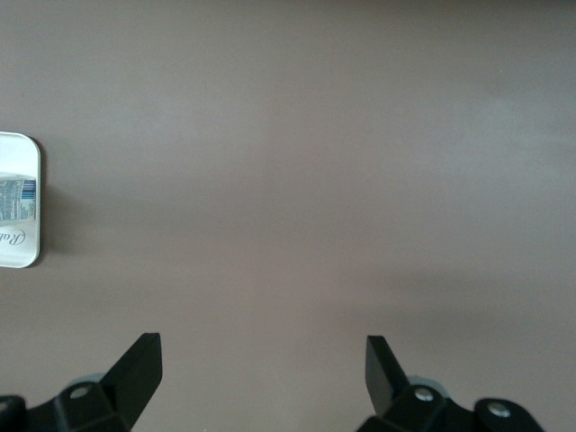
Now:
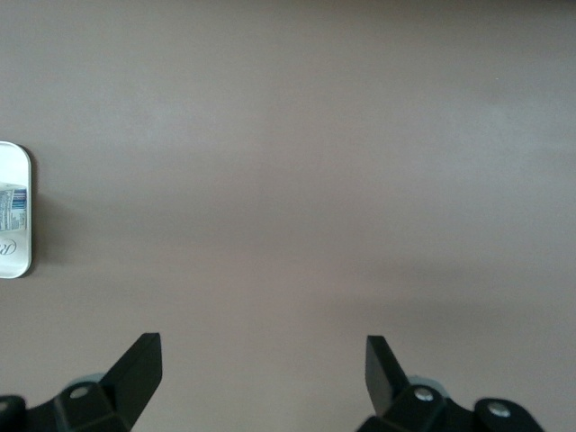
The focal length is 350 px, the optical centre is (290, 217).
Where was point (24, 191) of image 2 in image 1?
[34, 181]
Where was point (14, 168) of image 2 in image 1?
[24, 159]
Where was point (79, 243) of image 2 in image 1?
[86, 233]
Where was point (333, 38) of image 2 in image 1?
[338, 31]
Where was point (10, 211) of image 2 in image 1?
[19, 201]
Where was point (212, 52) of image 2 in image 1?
[219, 45]
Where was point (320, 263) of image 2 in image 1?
[325, 254]
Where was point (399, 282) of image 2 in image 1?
[403, 274]
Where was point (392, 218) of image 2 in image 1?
[396, 210]
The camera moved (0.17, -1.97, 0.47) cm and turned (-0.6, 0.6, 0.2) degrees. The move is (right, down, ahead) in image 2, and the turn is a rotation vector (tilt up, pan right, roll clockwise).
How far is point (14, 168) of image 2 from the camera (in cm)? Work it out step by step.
In image 1: (24, 159)
Lens distortion: small
Corrected for the turn = (24, 159) rotated by (0.6, -0.6, -0.2) degrees = (17, 156)
Parallax in y = 156 − 168 = -12 px
Pixels from centre = 156 − 217 = -61 px
Depth = (focal length × move down − pixels from centre × move ahead) ÷ parallax = (350 × (-1.97) − (-61) × 0.47) ÷ (-12) = (-689.5 − (-28.67)) ÷ (-12) = -660.83 ÷ (-12) = 55.1 cm
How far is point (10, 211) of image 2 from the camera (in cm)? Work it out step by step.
In image 1: (19, 201)
Lens distortion: small
Corrected for the turn = (19, 201) rotated by (0.6, -0.6, -0.2) degrees = (13, 198)
Parallax in y = 198 − 211 = -13 px
Pixels from centre = 198 − 217 = -19 px
Depth = (focal length × move down − pixels from centre × move ahead) ÷ parallax = (350 × (-1.97) − (-19) × 0.47) ÷ (-13) = (-689.5 − (-8.93)) ÷ (-13) = -680.57 ÷ (-13) = 52.4 cm
